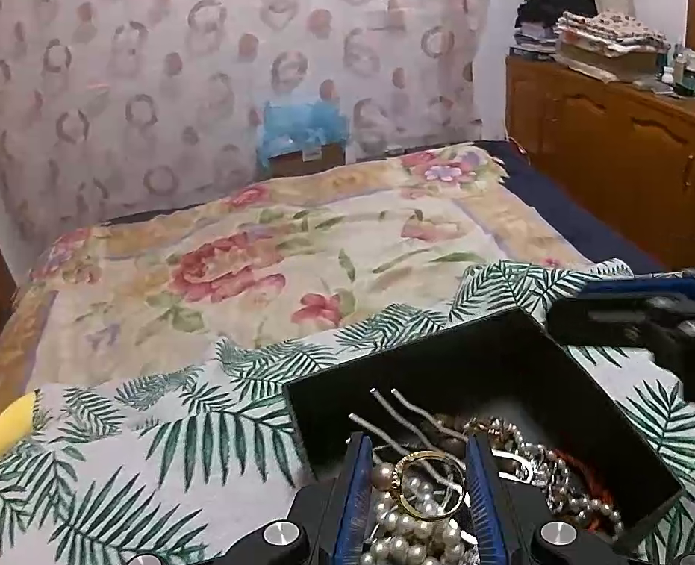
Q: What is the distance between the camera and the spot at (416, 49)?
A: About 1808 millimetres
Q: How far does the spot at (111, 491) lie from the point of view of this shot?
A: About 230 millimetres
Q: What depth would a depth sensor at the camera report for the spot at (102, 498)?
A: About 226 millimetres
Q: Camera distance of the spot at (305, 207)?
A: About 1181 millimetres
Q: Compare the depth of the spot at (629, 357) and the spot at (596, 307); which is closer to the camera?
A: The spot at (596, 307)
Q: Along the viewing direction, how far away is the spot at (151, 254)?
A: About 1111 millimetres
